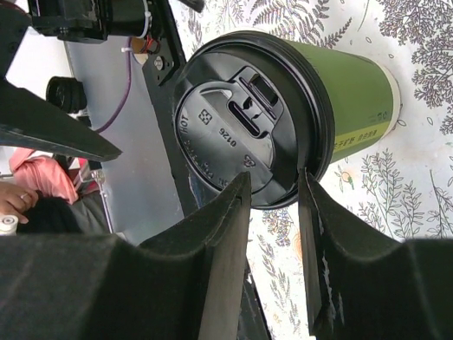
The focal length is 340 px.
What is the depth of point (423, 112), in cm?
21.8
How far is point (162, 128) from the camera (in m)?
0.52
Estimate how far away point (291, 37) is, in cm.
29.5
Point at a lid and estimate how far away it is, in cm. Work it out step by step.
Location: (247, 114)
Opposite edges: (193, 55), (297, 169)
Size in pixels = √((297 - 193)² + (169 - 55)²) = 154 px
Real size ≈ 7.1 cm
Distance from the camera = focal length × real size / size in pixels = 340 × 7.1 / 154 = 15.7 cm
